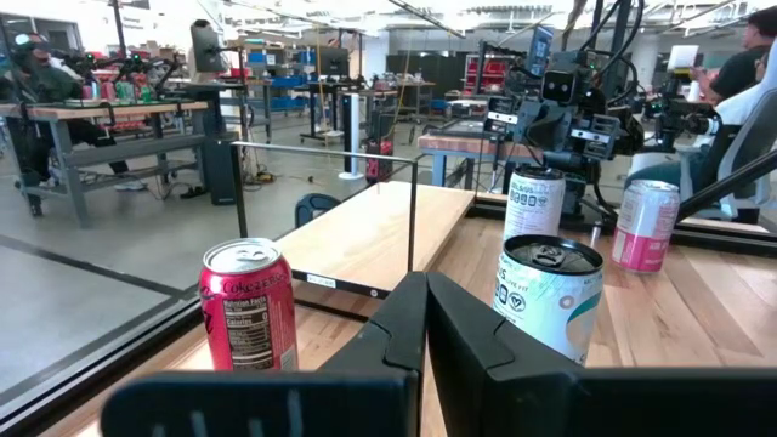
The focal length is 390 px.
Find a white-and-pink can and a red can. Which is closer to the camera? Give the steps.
White-and-pink can: pixel (651, 196), depth: about 51.7 cm
Red can: pixel (247, 295), depth: about 26.4 cm
Compare the depths: 26.4 < 51.7
Closer to the camera: red can
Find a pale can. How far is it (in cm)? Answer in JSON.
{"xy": [549, 274], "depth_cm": 20.5}
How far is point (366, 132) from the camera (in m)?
4.136
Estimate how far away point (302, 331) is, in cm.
40.6
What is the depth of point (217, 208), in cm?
338.5
